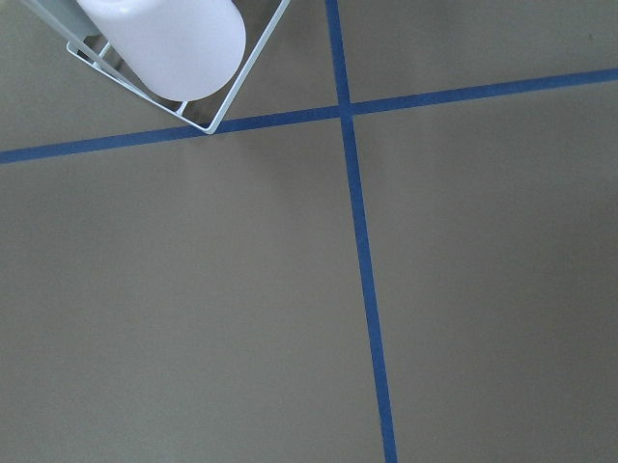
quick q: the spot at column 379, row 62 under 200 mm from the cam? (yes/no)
No.
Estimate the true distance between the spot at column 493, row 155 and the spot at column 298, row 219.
167 mm.
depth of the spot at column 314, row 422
369 mm.
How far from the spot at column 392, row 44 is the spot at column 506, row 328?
250 mm.
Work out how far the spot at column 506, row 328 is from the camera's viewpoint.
366 mm.
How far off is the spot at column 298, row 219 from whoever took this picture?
369 mm.
